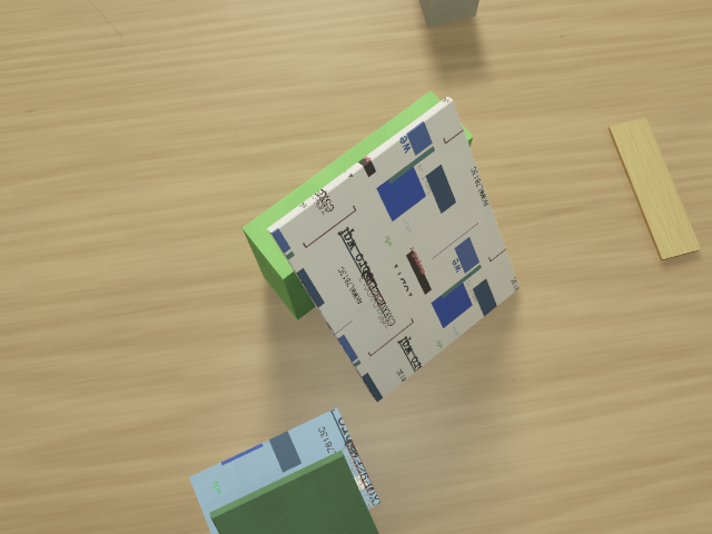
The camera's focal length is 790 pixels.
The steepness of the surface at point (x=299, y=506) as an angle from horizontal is 34°.
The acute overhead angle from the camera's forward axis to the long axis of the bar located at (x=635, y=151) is 13°.
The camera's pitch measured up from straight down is 17°.
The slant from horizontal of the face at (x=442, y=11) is 90°.
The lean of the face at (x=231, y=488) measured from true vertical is 90°.
